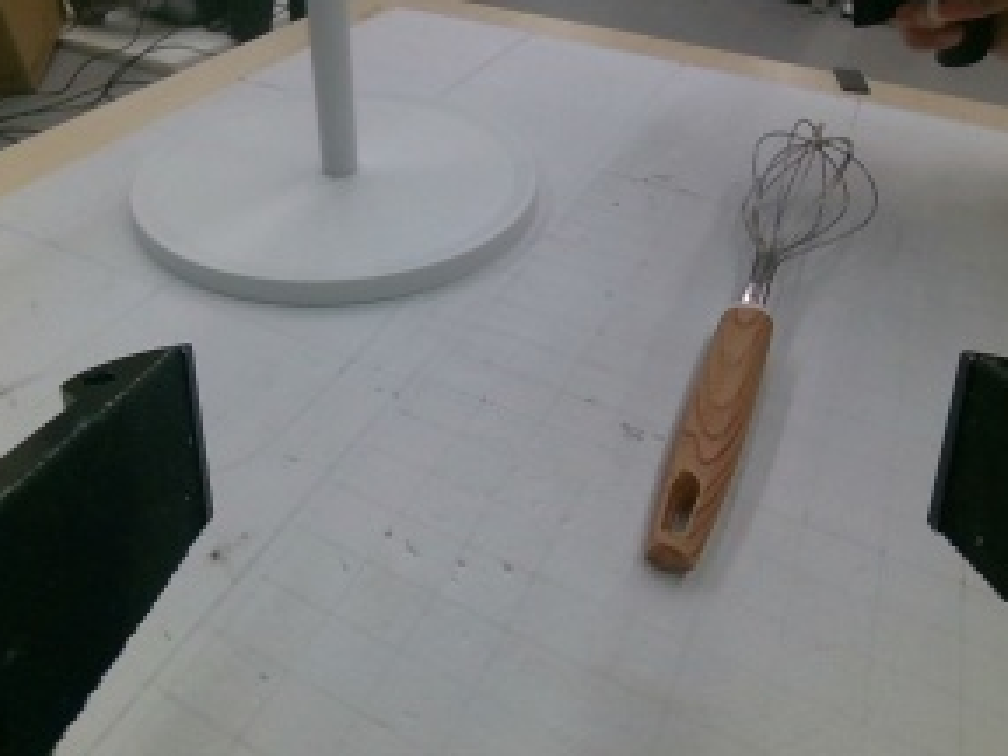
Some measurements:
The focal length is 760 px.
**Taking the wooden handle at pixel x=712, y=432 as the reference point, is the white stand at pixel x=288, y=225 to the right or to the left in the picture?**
left

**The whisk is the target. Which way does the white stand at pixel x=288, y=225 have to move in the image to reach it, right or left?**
right

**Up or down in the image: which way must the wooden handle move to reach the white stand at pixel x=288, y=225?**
up

